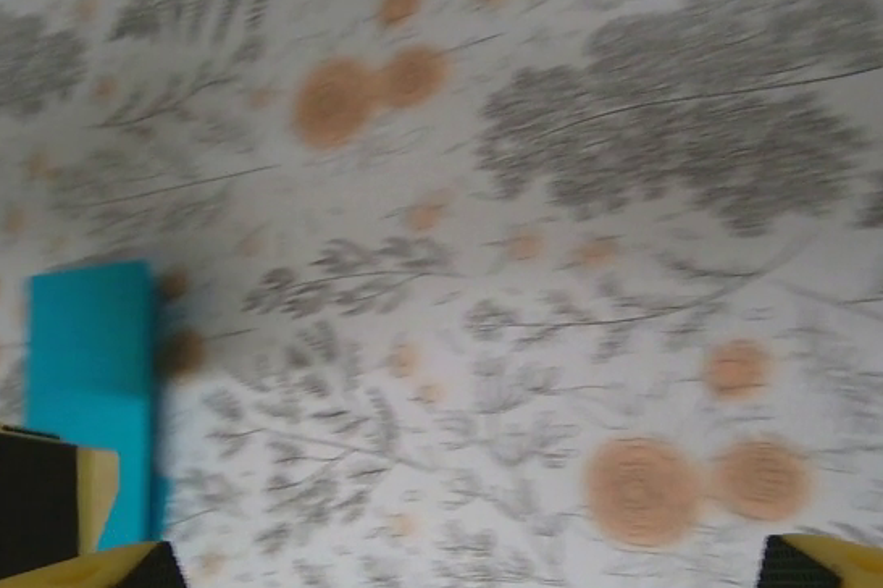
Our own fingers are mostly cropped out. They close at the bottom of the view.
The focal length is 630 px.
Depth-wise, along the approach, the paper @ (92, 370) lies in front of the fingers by 19.7 cm.
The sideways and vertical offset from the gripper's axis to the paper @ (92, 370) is 18.0 cm left and 7.5 cm down.
